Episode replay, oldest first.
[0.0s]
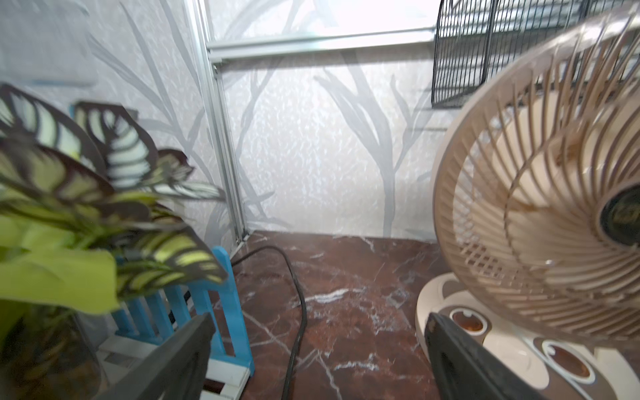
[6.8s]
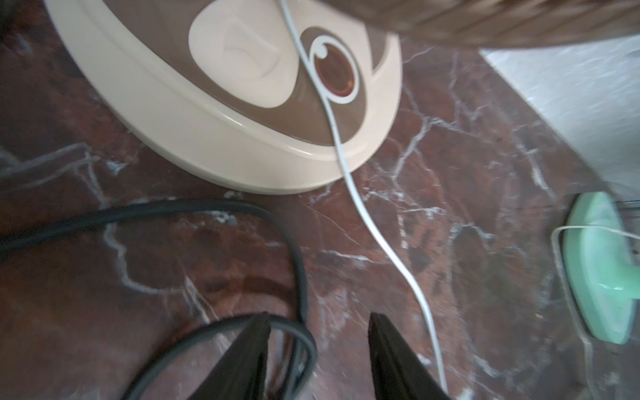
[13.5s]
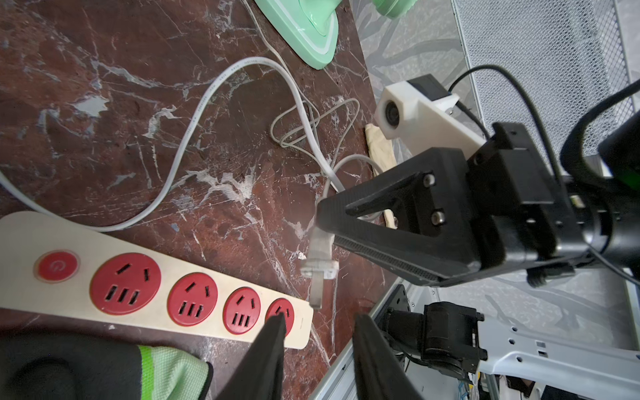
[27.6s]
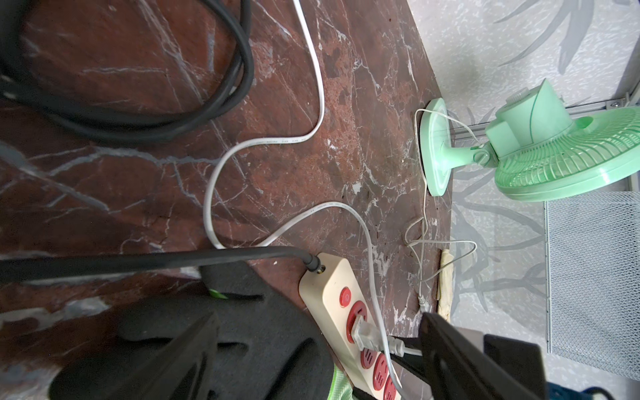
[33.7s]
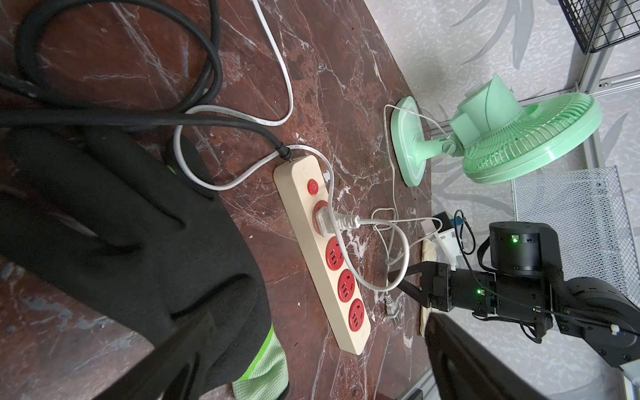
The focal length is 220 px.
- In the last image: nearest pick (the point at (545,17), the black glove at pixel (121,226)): The black glove at pixel (121,226)
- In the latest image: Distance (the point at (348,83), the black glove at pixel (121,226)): 14 inches
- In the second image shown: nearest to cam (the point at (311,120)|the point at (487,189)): The point at (311,120)
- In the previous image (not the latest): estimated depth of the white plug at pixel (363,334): 8 inches
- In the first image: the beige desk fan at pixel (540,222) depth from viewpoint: 7 inches
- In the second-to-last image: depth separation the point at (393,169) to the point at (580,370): 6 inches
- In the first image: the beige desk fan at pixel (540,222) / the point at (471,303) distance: 7 inches
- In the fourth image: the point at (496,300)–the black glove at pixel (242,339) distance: 31 inches
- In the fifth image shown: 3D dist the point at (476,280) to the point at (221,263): 14 inches
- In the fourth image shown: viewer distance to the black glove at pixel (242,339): 6 inches
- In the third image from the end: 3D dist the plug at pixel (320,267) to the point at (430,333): 13 inches
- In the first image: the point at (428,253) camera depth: 18 inches
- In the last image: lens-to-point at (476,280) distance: 13 inches
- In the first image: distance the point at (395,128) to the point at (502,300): 14 inches
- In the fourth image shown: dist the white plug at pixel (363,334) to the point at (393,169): 9 inches
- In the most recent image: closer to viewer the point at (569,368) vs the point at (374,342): The point at (374,342)
